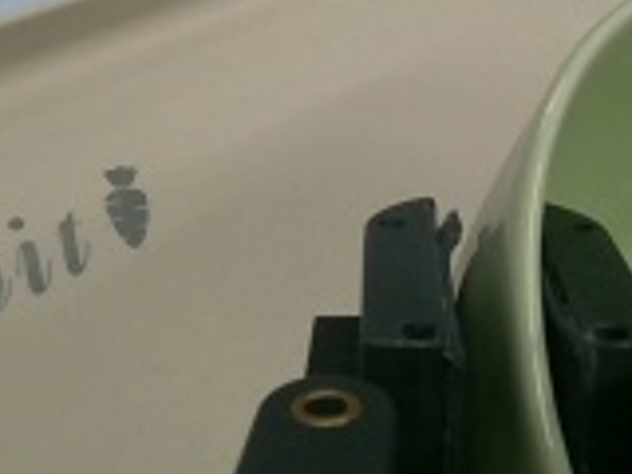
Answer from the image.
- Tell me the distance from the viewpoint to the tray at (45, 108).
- 19.1 centimetres
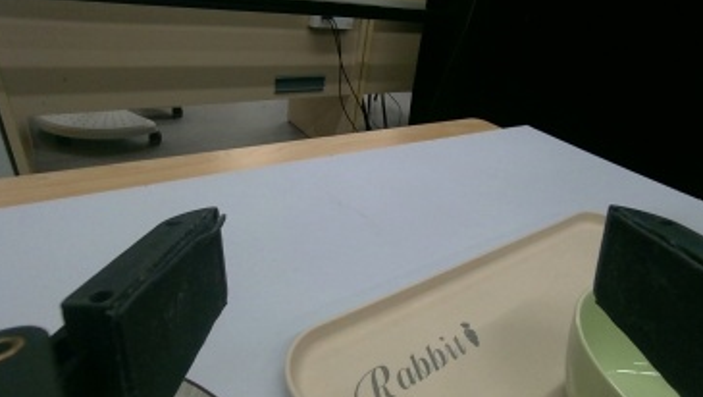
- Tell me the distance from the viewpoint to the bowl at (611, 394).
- 17.1 centimetres
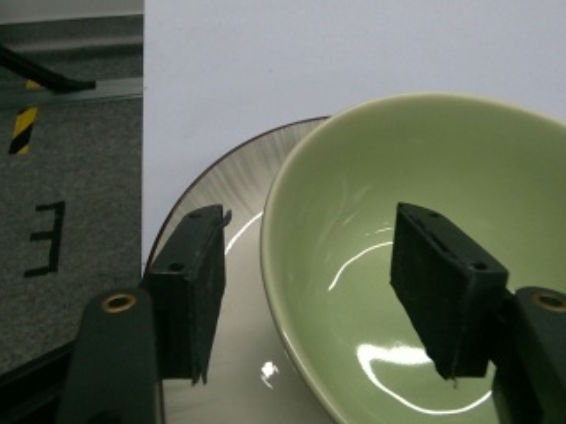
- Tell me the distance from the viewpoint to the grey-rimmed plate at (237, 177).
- 17.5 centimetres
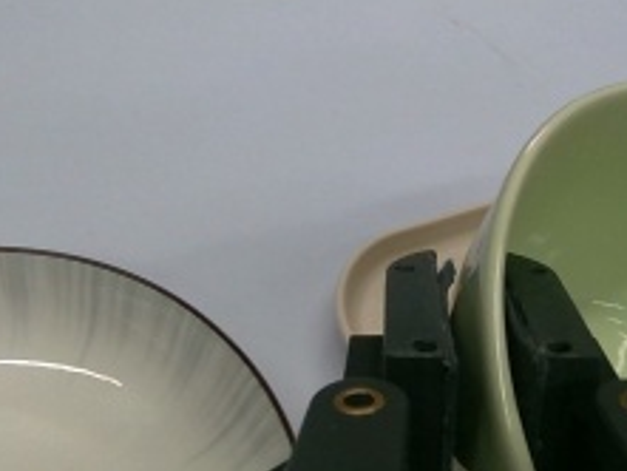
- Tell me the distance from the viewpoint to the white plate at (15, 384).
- 18.7 centimetres
